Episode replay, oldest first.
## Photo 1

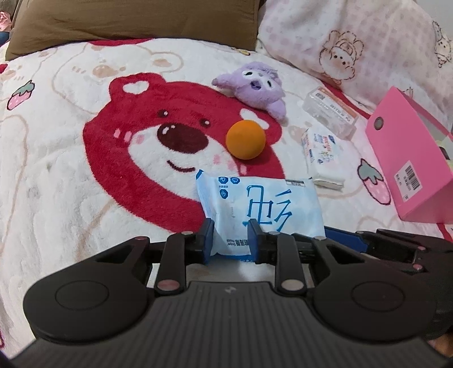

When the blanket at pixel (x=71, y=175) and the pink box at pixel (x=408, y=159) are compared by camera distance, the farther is the pink box.
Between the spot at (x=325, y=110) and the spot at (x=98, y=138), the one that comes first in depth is the spot at (x=98, y=138).
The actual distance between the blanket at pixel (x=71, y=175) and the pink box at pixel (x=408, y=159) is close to 41.1 centimetres.
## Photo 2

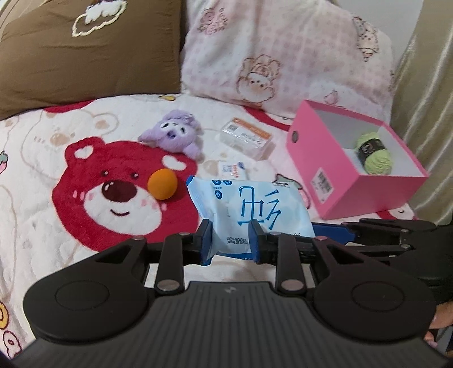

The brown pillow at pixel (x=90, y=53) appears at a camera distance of 34.1 centimetres.
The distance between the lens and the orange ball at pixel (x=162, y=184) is 27.2 centimetres.
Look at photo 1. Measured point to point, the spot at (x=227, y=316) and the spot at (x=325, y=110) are 31.9 centimetres apart.
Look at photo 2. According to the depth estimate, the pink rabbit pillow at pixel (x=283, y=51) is 43.8 centimetres from the camera.
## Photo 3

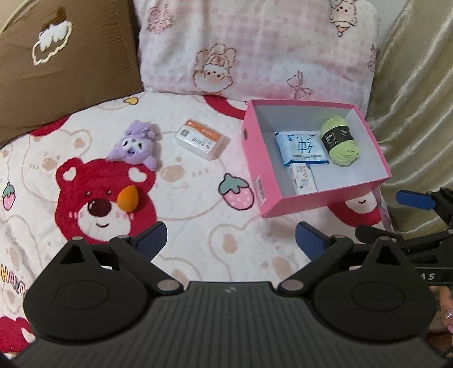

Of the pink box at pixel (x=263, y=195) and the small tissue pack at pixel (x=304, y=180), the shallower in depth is the pink box.
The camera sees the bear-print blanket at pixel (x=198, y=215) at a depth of 38.3 centimetres.
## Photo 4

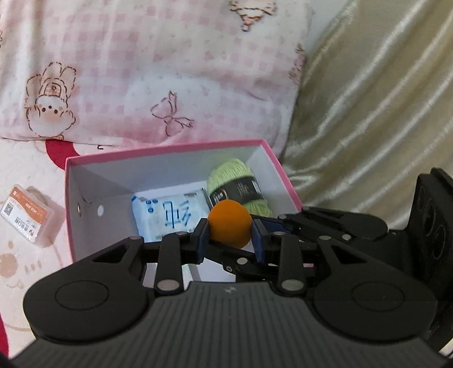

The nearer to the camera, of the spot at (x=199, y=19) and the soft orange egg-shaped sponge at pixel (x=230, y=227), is the soft orange egg-shaped sponge at pixel (x=230, y=227).
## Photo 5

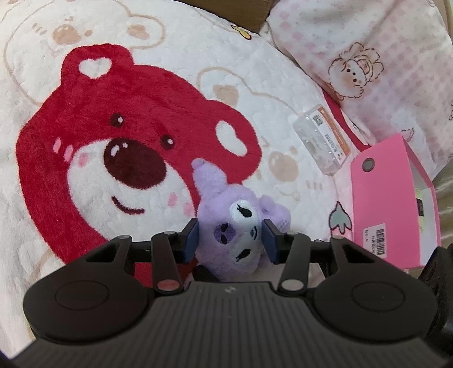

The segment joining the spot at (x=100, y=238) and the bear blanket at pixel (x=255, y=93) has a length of 23.5 centimetres.
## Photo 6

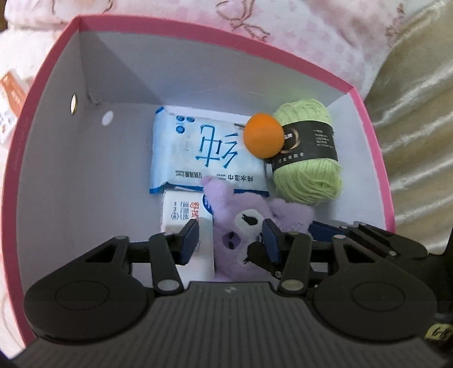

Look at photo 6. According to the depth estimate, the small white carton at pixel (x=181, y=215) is 16.7 centimetres from the camera.
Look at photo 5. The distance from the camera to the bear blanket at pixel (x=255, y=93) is 25.7 centimetres.
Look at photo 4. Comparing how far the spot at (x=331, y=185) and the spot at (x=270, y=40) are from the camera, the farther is the spot at (x=331, y=185).
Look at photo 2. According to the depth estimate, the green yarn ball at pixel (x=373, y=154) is 41.0 centimetres from the camera.
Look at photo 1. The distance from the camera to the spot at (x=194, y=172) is 19.6 centimetres.
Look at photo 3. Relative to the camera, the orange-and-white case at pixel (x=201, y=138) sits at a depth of 42.1 centimetres.
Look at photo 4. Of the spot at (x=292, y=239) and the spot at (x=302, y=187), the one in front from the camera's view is the spot at (x=292, y=239).
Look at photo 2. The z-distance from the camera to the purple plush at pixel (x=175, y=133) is 34.0 centimetres.
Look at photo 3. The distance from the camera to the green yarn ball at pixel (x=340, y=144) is 43.1 centimetres.
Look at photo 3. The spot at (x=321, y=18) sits 35.8 centimetres from the camera.
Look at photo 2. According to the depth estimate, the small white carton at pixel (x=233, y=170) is 33.5 centimetres from the camera.
